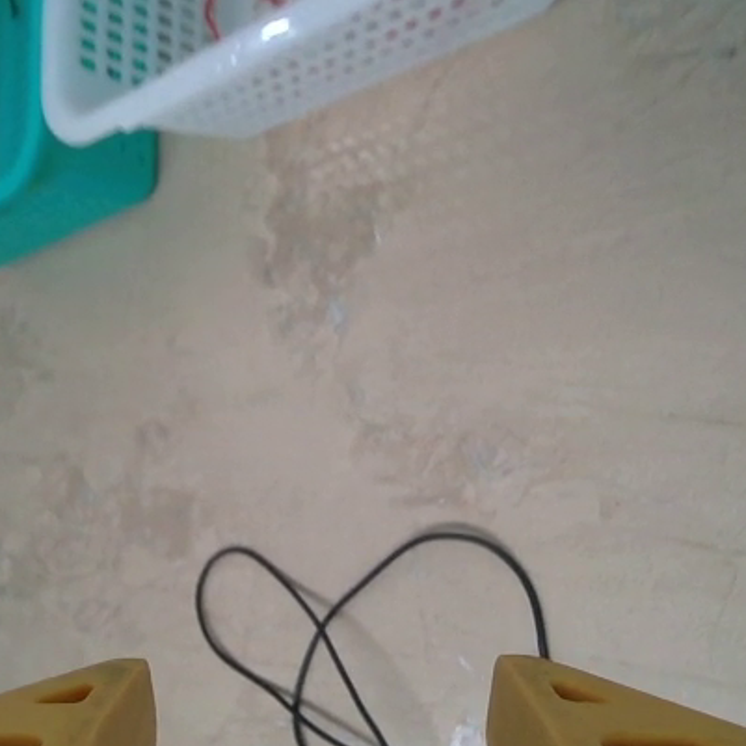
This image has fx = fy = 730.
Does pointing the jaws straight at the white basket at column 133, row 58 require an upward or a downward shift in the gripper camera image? Up.
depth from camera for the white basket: 15.1 inches.
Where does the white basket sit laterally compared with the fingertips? 4.0 inches to the left.
